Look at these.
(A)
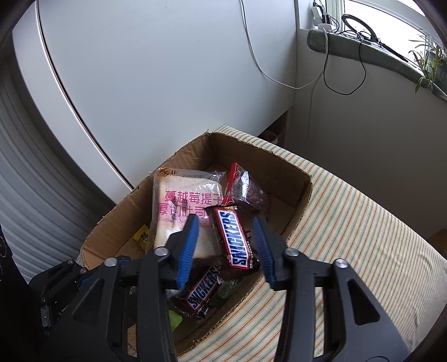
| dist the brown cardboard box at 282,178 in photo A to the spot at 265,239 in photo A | 5.0 inches |
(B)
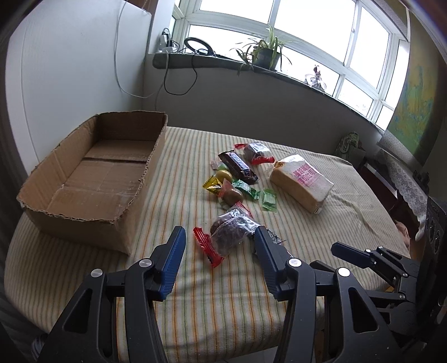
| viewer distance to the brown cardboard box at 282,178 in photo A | 8.0 inches |
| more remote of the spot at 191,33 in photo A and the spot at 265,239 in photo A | the spot at 191,33 in photo A |
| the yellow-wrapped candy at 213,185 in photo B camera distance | 9.7 inches |
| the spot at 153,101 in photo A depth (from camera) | 8.8 inches |
